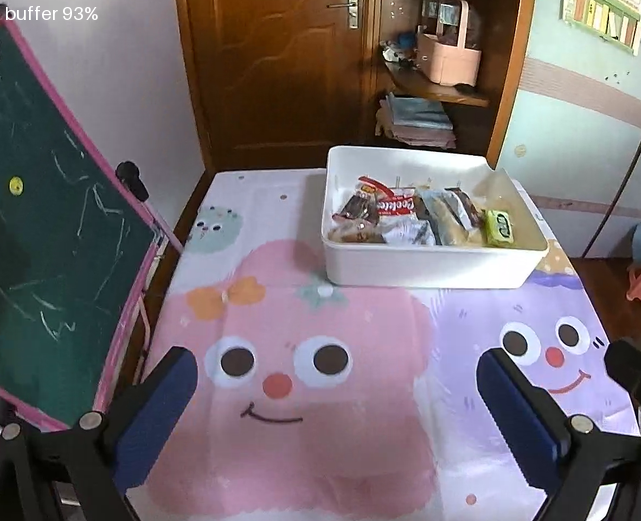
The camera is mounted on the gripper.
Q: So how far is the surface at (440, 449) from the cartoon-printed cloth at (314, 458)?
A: Around 13.5 centimetres
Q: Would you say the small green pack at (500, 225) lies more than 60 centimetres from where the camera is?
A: Nope
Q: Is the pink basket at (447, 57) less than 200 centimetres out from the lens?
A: Yep
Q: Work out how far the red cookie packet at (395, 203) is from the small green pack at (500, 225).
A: Around 16.3 centimetres
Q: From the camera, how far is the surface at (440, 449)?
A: Around 30.1 centimetres
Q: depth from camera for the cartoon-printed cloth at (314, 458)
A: Around 30.3 centimetres
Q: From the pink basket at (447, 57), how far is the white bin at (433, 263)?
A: Around 88.4 centimetres
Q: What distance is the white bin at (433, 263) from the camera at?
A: Around 40.5 centimetres
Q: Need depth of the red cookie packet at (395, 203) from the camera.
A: Around 50.0 centimetres
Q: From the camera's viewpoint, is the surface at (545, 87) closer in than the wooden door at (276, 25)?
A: Yep
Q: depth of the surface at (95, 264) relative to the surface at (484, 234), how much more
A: Around 9.1 centimetres
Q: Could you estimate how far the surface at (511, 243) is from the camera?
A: Around 41.9 centimetres
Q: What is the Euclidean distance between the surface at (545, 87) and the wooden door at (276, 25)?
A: Around 114.8 centimetres
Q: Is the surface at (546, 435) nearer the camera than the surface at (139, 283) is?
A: Yep
